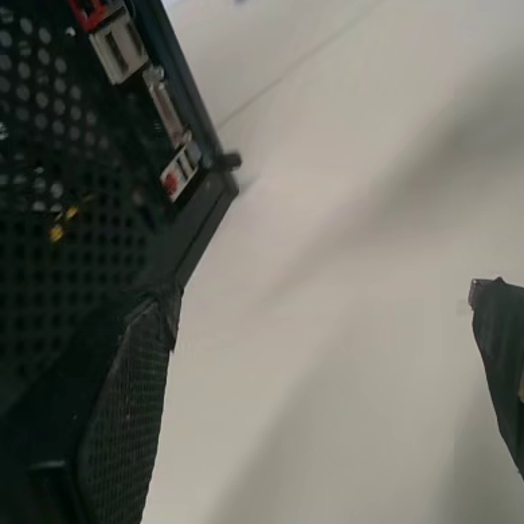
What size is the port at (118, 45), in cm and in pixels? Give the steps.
True size ≈ 2.0 cm
Edges: (108, 24), (132, 73)
Apparent size = √((132 - 108)² + (73 - 24)²) = 55 px
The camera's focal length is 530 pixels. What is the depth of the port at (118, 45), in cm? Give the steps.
Distance = focal length · true size / apparent size = 530 · 2.0 / 55 = 19.3 cm
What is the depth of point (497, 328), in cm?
9.0
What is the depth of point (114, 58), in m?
0.208
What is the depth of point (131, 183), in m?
0.215
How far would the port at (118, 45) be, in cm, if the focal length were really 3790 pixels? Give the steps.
Distance = focal length · true size / apparent size = 3790 · 2.0 / 55 = 137.8 cm
